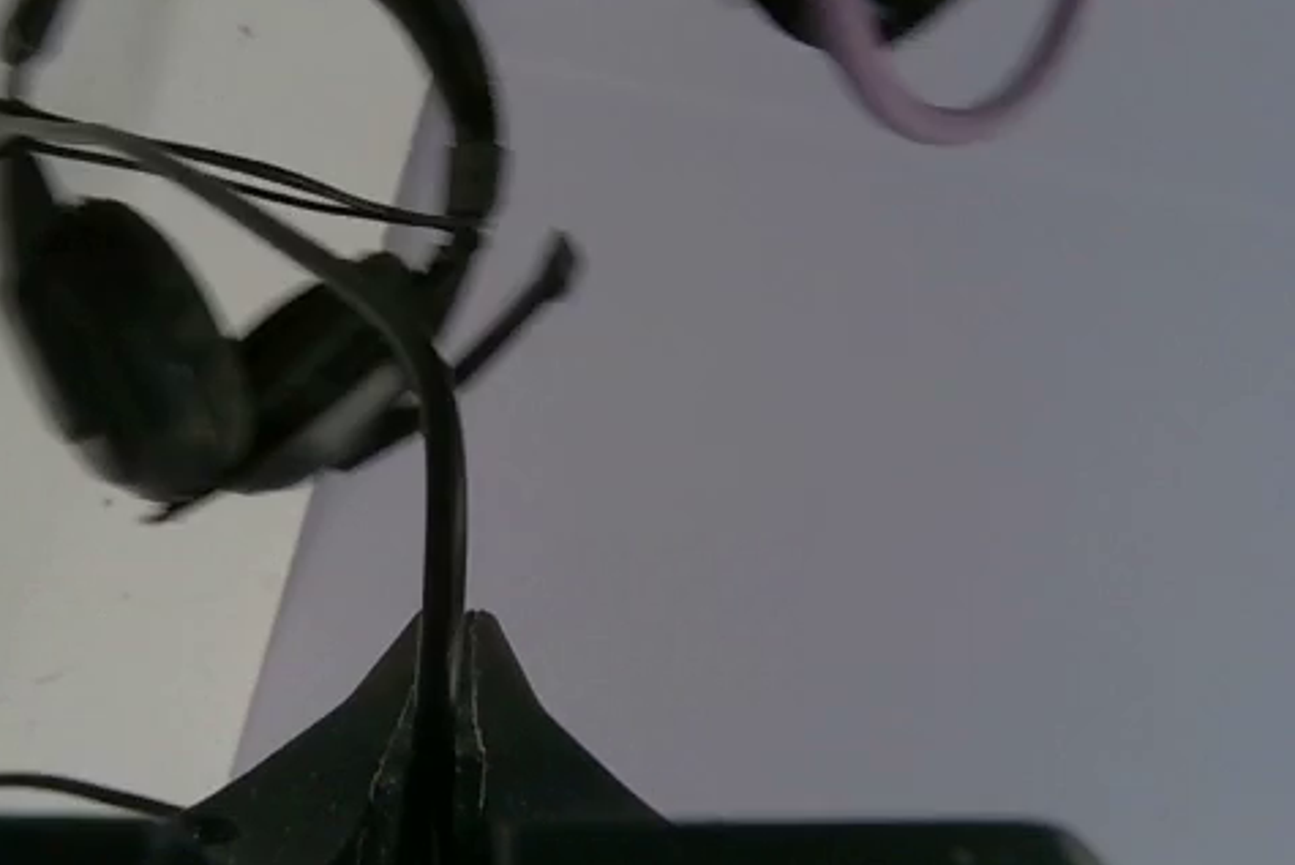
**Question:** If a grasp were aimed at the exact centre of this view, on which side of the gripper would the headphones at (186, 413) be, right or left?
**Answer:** left

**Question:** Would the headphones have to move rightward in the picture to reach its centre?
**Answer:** yes

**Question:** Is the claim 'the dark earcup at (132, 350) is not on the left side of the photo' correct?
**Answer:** no

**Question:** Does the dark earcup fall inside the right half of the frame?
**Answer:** no

